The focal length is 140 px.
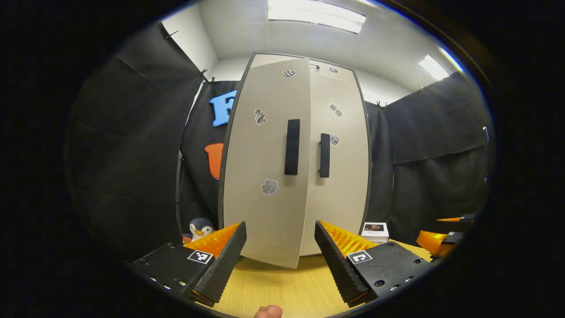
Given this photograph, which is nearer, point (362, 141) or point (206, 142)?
point (362, 141)

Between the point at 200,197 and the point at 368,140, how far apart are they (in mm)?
1031

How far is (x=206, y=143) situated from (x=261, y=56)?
0.74 metres

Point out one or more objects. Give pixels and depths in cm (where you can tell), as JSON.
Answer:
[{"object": "dark handle", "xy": [291, 147]}, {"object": "pale shoe cabinet", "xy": [337, 185], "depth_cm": 38.5}, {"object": "toy penguin", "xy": [198, 228]}]

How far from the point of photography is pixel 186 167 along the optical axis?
2.736 ft

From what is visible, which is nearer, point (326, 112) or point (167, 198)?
point (326, 112)

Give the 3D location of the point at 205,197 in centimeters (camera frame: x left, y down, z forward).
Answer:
(52.4, 28.5, 83.8)

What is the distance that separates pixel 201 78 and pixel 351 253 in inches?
58.45

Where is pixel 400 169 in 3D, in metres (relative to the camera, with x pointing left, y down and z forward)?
(-0.998, 0.083, 0.873)

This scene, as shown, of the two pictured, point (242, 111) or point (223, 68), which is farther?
point (223, 68)

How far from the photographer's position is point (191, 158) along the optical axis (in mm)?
852

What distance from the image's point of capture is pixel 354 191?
396 mm

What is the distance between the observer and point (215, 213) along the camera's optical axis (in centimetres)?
82.7

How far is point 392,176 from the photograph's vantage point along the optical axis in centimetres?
89.5

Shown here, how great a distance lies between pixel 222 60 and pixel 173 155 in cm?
215.4

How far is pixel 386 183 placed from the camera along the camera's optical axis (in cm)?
88.8

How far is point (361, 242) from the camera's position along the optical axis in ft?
0.28

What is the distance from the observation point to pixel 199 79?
35.37 inches
